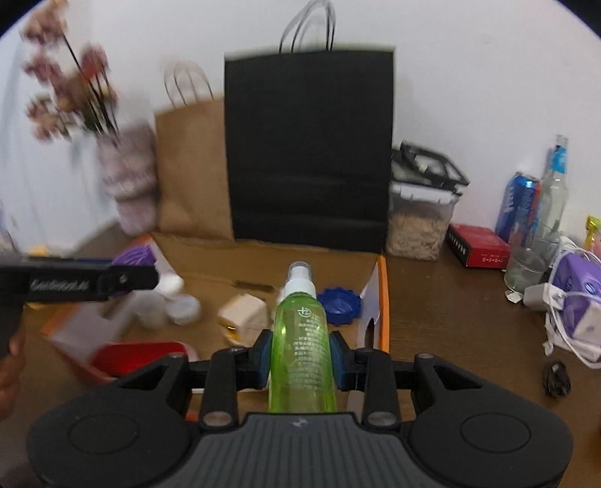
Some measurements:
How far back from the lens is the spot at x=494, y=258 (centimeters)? Roughly 39.1 centimeters
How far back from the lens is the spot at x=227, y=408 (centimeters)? Roughly 6.0 centimeters
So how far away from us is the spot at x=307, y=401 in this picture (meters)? Roughly 0.098 meters
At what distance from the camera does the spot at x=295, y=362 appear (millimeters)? Roughly 112 millimeters
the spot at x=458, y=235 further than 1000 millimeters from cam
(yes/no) No
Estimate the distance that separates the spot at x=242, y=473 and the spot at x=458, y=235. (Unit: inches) Roughly 19.3 inches
